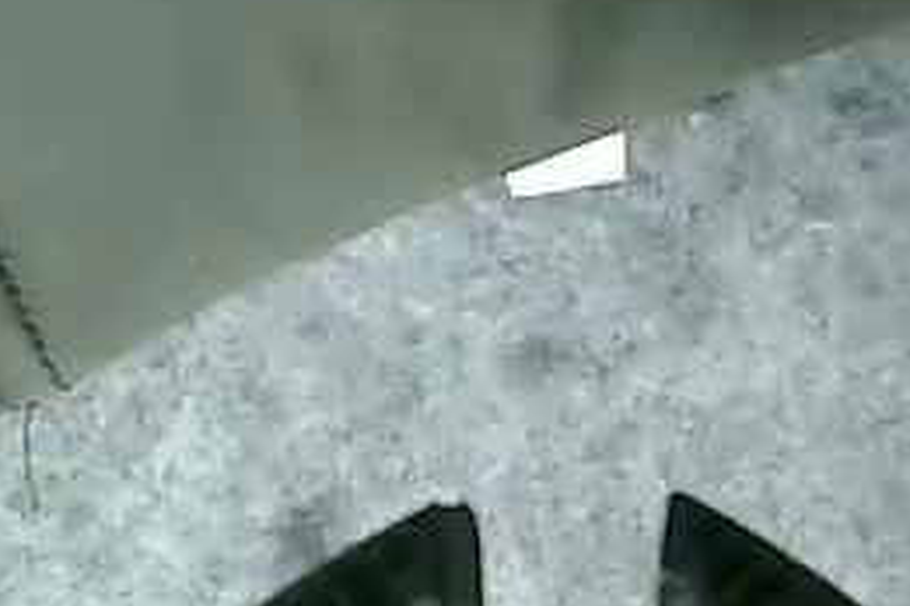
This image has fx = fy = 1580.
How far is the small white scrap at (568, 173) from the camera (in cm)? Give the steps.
Physical size ≈ 1.5 cm
Endpoints: (508, 194), (627, 154)
Size in the image = √((627 − 508)² + (194 − 154)²) = 126 px
Distance = focal length × physical size ÷ size in the image = 1580 × 1.5 ÷ 126 = 18.8 cm
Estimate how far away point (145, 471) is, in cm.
20.2
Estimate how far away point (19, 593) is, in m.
0.210
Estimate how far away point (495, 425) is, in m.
0.200
